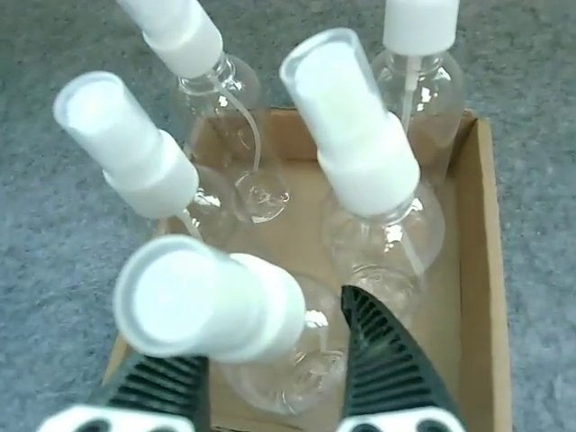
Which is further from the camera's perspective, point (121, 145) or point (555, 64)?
point (555, 64)

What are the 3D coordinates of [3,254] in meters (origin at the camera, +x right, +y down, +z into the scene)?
(-0.181, 0.023, 0.248)

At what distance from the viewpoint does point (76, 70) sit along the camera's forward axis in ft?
1.067

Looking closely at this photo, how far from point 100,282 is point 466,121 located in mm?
215

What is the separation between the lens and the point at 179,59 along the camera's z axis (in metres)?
0.138

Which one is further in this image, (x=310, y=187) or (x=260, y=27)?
(x=260, y=27)

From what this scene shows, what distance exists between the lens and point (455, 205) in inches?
8.64

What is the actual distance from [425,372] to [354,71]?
0.064 meters

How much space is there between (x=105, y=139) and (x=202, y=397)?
0.063m

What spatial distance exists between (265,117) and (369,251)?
0.312 ft

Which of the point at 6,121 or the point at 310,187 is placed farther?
the point at 6,121

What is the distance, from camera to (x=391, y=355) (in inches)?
3.53

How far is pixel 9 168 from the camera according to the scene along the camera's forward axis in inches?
11.14

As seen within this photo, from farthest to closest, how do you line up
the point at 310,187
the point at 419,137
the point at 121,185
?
1. the point at 310,187
2. the point at 419,137
3. the point at 121,185

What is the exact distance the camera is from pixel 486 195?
0.179 m

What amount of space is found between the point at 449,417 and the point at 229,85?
13.2 cm

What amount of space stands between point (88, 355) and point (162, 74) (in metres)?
0.205

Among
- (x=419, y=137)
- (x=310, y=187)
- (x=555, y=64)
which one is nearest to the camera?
(x=419, y=137)

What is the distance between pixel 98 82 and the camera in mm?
97

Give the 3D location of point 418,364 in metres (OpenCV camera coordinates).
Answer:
(0.025, 0.031, 0.086)

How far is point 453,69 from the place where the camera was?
0.492ft

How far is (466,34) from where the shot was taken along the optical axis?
284 millimetres

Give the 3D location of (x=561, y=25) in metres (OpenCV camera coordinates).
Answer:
(0.180, -0.131, 0.277)
